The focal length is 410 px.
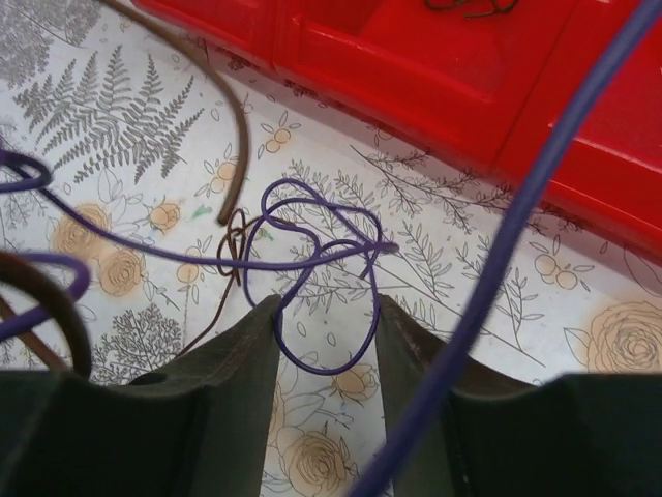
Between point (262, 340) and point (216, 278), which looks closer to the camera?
point (262, 340)

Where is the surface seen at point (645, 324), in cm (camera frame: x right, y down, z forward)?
(12.8, 2.9, 16.3)

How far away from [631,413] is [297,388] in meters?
0.167

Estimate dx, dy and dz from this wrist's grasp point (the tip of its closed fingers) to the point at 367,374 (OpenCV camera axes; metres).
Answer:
(0.018, 0.035, 0.032)

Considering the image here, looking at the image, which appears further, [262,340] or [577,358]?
[577,358]

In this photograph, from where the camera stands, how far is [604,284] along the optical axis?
171mm

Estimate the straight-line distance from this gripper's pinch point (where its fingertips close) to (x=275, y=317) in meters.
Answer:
0.030

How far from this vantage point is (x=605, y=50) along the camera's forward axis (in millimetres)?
131

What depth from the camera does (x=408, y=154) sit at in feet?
0.684

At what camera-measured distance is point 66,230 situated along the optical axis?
0.799ft

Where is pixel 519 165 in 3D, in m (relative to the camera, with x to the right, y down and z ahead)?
(0.074, -0.034, 0.158)

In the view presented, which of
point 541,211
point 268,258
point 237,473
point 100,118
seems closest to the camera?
point 237,473

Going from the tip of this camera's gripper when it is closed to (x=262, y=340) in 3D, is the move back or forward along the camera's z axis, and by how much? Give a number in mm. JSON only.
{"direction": "back", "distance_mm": 47}

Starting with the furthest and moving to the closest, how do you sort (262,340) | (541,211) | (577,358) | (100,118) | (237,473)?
1. (100,118)
2. (541,211)
3. (577,358)
4. (262,340)
5. (237,473)

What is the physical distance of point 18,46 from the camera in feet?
1.007

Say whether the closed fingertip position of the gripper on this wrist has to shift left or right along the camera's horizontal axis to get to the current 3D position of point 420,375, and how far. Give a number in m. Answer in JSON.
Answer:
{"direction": "right", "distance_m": 0.019}

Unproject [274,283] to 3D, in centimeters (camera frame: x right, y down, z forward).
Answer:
(-2.8, 1.5, 20.4)

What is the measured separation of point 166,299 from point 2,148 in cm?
17.9

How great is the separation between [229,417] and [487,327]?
13.7 cm

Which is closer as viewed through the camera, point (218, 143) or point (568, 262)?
point (568, 262)

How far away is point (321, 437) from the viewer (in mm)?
178

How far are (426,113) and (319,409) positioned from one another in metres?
0.137

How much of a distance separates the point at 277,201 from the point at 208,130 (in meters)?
0.068

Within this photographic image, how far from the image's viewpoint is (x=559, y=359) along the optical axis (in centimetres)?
16.6

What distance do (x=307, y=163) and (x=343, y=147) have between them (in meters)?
0.021

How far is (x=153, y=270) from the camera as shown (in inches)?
8.72

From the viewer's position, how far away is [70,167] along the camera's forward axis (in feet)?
0.846
